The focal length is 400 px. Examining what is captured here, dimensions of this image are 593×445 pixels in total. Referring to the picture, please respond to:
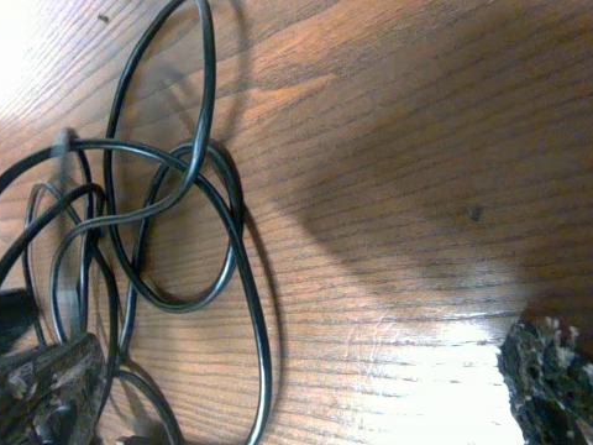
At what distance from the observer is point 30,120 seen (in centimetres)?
30.4

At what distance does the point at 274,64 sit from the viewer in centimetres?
14.0

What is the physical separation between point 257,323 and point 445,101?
0.314ft

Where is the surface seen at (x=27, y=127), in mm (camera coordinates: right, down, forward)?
(-210, -74, 309)

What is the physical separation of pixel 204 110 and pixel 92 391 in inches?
3.82

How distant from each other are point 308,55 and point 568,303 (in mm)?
102

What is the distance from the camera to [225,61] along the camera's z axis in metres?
0.157

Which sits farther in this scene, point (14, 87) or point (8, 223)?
point (8, 223)

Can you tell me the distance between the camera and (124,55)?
0.681ft

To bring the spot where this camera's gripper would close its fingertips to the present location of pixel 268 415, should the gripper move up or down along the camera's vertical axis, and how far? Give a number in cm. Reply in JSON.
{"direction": "down", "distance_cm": 3.9}

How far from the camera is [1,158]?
0.356 metres

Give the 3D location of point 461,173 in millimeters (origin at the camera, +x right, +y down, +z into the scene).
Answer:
(42, -12, 102)

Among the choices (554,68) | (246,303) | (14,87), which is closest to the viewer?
(554,68)

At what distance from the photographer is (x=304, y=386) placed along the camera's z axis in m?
0.139

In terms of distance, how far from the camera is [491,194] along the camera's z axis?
0.098 meters

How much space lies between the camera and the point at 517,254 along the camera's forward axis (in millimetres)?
95

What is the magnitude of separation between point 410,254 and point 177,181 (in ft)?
0.369

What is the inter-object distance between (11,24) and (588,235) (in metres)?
0.416

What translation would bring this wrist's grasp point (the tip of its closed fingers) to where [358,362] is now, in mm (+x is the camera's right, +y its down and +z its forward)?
(20, 9, 29)

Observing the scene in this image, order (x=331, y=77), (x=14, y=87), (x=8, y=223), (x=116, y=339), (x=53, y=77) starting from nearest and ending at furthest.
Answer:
(x=331, y=77)
(x=116, y=339)
(x=53, y=77)
(x=14, y=87)
(x=8, y=223)

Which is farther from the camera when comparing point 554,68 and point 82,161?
point 82,161

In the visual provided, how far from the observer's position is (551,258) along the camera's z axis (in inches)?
3.55

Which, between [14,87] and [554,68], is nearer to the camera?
[554,68]

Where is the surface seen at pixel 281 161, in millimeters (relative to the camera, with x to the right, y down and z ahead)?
(-5, -21, 141)

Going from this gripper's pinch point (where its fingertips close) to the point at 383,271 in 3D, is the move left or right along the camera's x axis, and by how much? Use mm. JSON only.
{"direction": "right", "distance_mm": 26}

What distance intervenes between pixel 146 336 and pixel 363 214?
144 mm

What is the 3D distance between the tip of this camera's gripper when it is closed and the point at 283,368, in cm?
5.4
